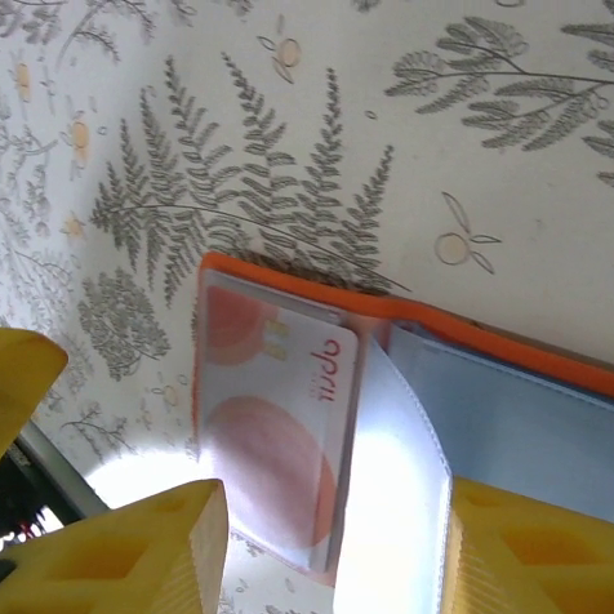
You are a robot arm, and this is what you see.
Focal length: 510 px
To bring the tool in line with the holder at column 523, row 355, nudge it right.
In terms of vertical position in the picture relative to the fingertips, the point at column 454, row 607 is further down.
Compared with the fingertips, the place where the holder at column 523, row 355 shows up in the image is higher.
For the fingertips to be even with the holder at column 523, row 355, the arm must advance 1.1 in.
